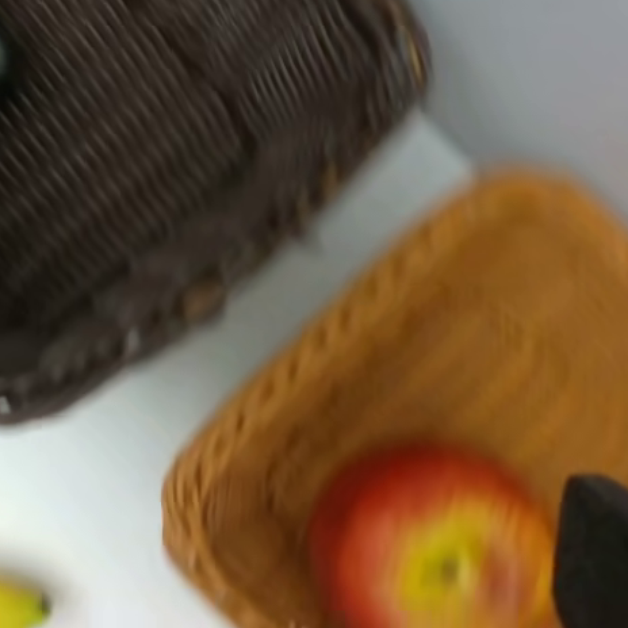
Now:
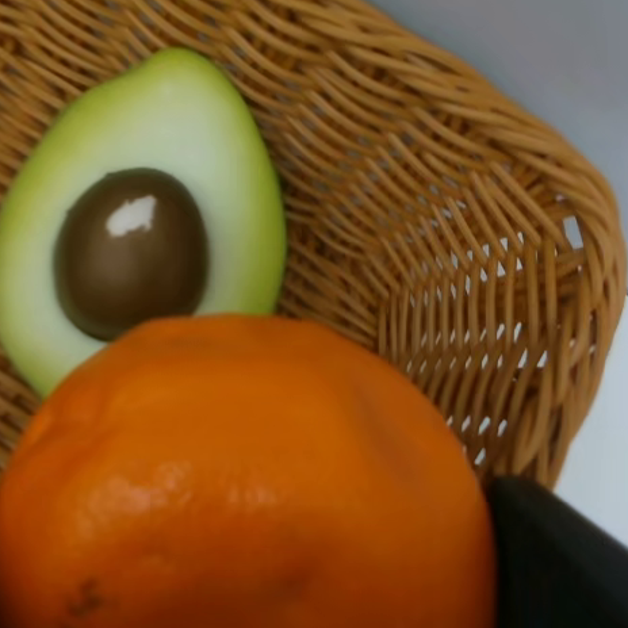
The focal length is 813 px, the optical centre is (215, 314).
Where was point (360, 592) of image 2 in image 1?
out of view
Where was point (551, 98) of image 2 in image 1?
out of view
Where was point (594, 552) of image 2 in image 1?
on the gripper
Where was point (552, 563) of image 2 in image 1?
on the gripper
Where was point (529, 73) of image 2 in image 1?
out of view
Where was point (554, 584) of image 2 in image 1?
on the gripper
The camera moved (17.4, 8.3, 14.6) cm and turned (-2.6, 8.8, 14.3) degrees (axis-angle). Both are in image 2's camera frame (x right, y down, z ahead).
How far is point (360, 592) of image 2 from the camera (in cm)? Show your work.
In image 1: out of view, so can't triangulate
Depth by eye ≈ 9.1 cm
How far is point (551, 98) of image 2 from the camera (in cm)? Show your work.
In image 1: out of view, so can't triangulate
Depth by eye ≈ 21.2 cm
